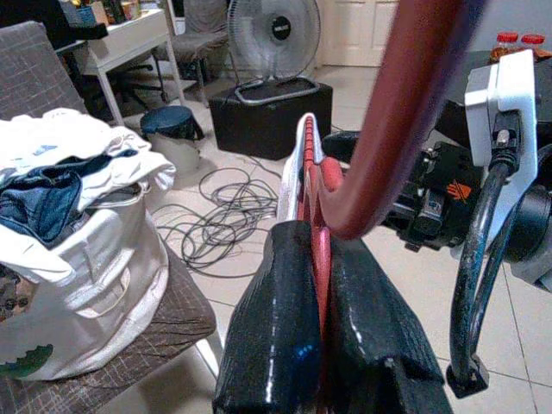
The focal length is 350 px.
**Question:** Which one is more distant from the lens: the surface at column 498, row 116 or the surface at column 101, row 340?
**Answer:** The surface at column 101, row 340.

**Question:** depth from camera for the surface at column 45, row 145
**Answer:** 51.2cm.

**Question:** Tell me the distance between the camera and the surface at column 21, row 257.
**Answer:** 41.3cm.

